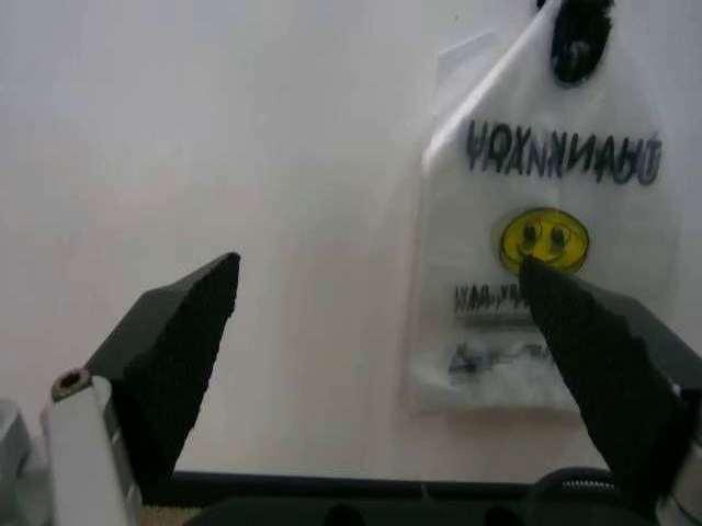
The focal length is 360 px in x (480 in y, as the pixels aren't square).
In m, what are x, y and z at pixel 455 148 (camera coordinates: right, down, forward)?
(0.117, -0.095, 0.391)

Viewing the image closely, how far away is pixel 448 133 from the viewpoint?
0.39m

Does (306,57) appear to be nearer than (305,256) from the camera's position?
Yes

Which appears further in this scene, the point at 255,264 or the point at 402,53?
the point at 255,264

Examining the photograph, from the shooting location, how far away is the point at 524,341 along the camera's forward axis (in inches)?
18.56

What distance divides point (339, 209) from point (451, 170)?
0.14 m

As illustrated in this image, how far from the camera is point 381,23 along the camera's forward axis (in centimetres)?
40.6

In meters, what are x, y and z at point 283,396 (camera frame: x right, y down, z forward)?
(-0.097, 0.146, 0.521)

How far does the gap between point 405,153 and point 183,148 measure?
27.4cm

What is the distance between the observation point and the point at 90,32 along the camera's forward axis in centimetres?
40.3

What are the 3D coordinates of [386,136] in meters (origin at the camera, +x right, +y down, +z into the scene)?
(0.045, -0.117, 0.436)

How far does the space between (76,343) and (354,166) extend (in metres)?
0.44

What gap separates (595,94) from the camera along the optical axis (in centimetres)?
40.1

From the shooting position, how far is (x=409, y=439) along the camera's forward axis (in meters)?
0.55

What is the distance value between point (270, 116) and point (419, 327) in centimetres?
26.2

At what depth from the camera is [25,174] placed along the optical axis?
0.44 metres

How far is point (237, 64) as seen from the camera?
1.356ft

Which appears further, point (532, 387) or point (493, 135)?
point (532, 387)

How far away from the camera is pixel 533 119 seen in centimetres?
40.4

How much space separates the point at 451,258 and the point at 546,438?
12.38 inches

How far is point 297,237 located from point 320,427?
22.5cm
